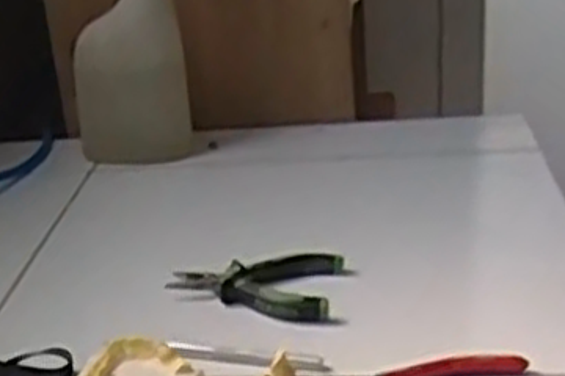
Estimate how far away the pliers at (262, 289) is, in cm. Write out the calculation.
Edges: (173, 274), (341, 274)
Real span parallel to the image plane ≈ 11.3 cm
Span in the image = 341 - 173 = 168 px
Focal length ≈ 1080 px
Depth = focal length * real span / span in the image = 1080 * 11.3 / 168 = 72.6 cm
